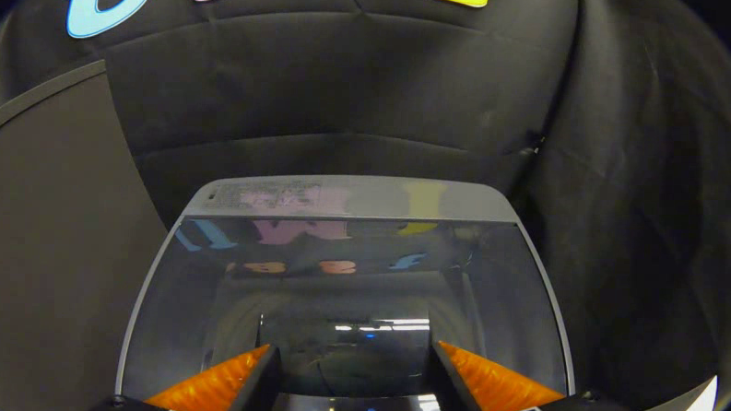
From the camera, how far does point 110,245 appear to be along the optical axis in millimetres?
227

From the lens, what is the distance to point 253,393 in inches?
3.61

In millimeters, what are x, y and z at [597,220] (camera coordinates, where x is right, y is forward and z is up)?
(591, 602, -25)

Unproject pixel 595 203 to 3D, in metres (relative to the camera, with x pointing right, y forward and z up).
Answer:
(0.582, 0.606, 0.026)

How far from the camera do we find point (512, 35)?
55.5cm

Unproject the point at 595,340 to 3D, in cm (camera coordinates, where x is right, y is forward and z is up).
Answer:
(64.8, 57.2, -40.2)

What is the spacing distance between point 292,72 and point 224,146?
0.27 meters

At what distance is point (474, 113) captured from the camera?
2.327ft

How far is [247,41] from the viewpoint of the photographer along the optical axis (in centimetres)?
52.4

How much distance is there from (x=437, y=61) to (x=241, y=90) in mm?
449

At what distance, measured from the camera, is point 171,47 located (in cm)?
48.5

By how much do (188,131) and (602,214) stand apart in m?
1.05

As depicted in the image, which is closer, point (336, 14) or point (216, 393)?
point (216, 393)

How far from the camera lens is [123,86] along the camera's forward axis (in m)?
0.51

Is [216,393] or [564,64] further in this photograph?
[564,64]

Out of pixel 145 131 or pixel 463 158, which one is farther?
pixel 463 158

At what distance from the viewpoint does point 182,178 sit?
0.72 m

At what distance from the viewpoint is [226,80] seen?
0.58 metres

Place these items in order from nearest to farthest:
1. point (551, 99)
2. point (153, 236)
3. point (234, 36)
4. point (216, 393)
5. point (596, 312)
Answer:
point (216, 393) < point (153, 236) < point (234, 36) < point (596, 312) < point (551, 99)

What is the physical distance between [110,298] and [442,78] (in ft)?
2.50

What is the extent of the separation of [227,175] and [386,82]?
1.595ft

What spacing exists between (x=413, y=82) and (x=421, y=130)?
0.477 ft

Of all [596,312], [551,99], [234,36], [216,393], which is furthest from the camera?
[551,99]
